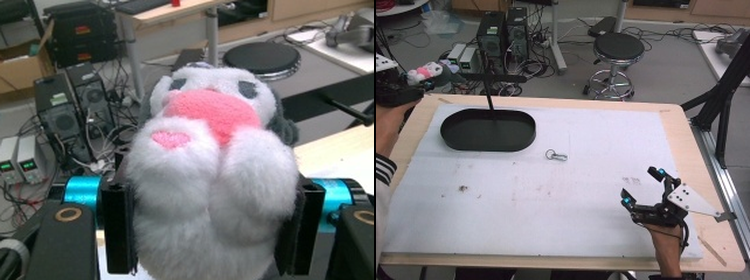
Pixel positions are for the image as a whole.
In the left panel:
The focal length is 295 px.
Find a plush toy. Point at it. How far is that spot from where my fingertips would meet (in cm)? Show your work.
Where the fingertips would meet: at (195, 170), depth ≈ 11.4 cm
Plush toy: at (213, 178), depth ≈ 7.3 cm
Ahead = object depth - fingertip depth = 7.3 - 11.4 = -4.1 cm
Right of the fingertips ≈ 0.1 cm
Down from the fingertips ≈ -0.1 cm
Distance = √(ahead² + right² + down²) = √((-4.1)² + 0.1² + (-0.1)²) = 4.1 cm
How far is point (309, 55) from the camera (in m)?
2.252
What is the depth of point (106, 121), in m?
1.655
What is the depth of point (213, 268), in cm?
7.4
